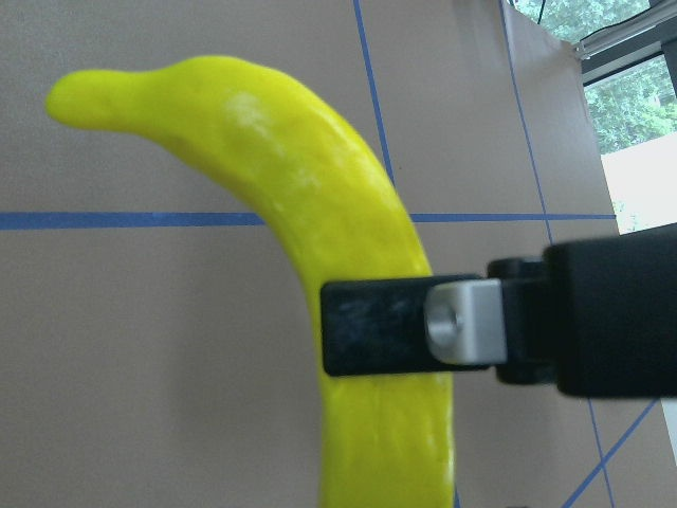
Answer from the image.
Question: I'm checking: the surface at column 620, row 269 further than 3.5 cm from the camera? Return JSON.
Answer: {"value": true}

Question: What's the camera's distance to the surface at column 390, row 481 (cm)? Return JSON.
Answer: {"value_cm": 12.0}

Question: The surface at column 452, row 439 closer than the surface at column 296, row 30? Return JSON.
Answer: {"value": true}

